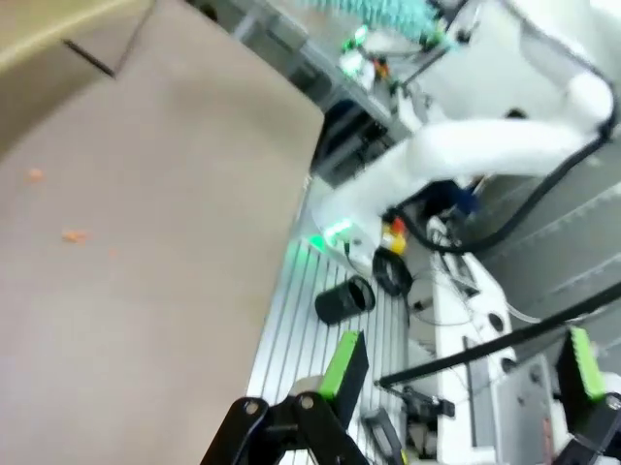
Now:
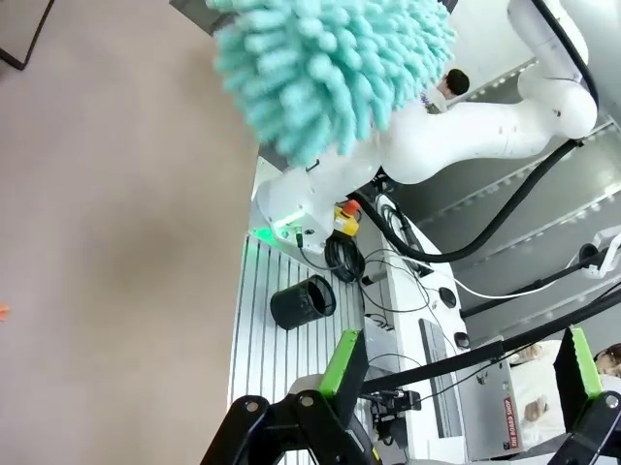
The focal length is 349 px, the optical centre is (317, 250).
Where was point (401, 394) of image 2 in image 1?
[435, 402]
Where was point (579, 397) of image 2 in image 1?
on the gripper
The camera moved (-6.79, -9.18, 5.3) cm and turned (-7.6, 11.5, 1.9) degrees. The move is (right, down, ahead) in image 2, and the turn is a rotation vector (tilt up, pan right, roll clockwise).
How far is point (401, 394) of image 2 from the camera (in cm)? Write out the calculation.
Same point in image 1: (435, 402)
Lens distortion: too large to triangulate
Depth by eye ≈ 74.6 cm
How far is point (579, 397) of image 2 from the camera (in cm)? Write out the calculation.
Same point in image 1: it moves with the camera, so can't triangulate
Depth by eye ≈ 8.4 cm
